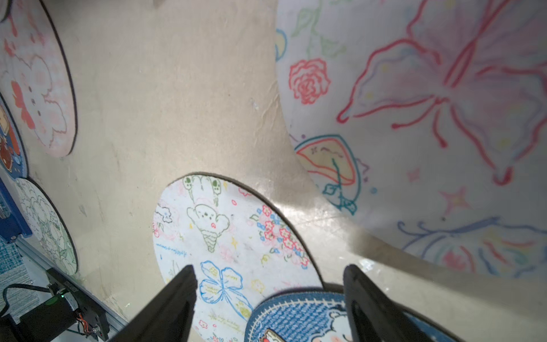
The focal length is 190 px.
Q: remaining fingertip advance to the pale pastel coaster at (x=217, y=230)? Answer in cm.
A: 5.2
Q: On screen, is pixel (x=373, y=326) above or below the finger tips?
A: Below.
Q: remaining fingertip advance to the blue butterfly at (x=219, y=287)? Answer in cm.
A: 4.5
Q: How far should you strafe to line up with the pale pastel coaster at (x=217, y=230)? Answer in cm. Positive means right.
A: -4.2
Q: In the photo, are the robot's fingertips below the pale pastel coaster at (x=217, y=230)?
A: Yes.
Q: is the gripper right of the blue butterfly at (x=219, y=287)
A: Yes.
